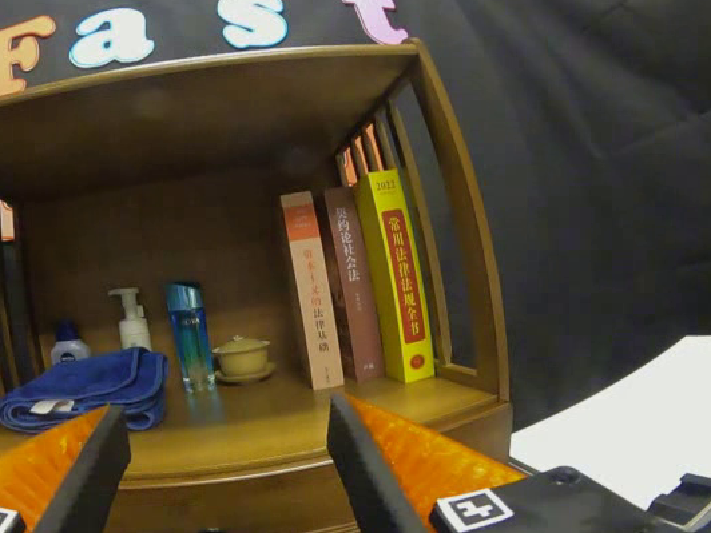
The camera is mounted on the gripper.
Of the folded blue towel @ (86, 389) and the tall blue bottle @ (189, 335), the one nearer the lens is the folded blue towel.
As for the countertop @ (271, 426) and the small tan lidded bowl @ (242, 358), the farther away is the small tan lidded bowl.
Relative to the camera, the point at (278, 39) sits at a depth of 42.9 in.
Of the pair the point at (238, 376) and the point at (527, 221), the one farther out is the point at (527, 221).
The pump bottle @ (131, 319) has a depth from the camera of 23.1 in.
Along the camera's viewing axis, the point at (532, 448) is 22.6 in out.
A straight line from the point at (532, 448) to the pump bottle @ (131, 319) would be 25.7 in long.
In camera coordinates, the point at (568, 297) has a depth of 47.4 in.
